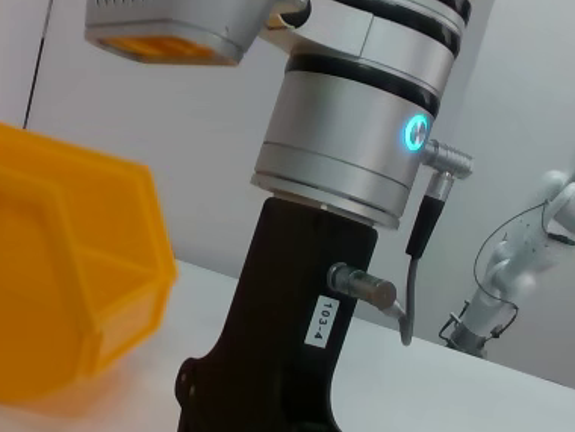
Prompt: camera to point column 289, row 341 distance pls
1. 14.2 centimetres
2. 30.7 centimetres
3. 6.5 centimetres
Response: 2

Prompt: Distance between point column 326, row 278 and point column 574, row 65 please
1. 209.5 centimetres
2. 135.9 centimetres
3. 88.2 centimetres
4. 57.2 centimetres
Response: 1

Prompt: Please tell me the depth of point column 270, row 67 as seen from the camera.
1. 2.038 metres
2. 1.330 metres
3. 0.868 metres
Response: 3

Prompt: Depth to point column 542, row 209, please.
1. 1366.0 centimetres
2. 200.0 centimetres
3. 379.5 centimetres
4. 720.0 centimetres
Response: 2

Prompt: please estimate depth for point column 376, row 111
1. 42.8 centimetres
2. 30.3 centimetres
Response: 2

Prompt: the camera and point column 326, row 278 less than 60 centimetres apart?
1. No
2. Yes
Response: 2

